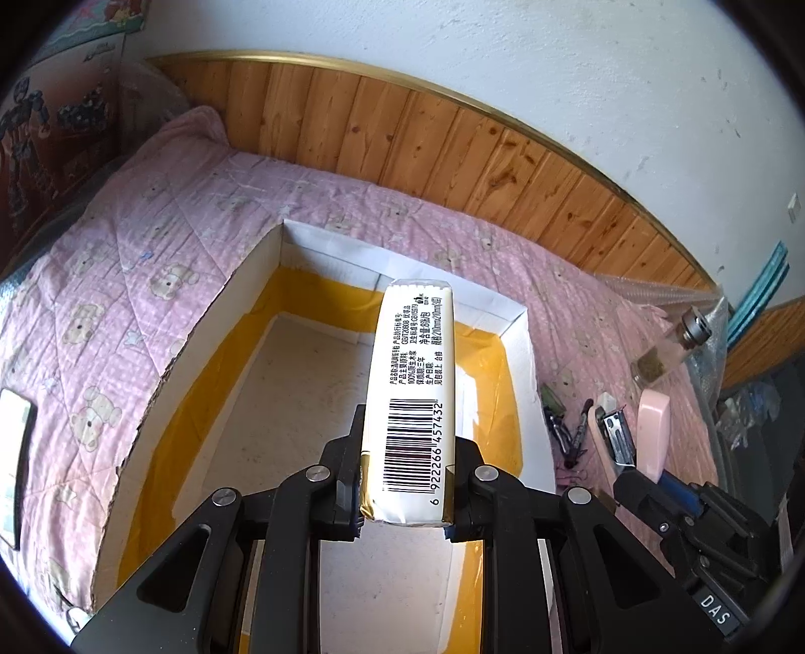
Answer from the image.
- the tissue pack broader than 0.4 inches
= Yes.
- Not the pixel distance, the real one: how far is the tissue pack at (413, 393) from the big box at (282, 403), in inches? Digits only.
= 8.2
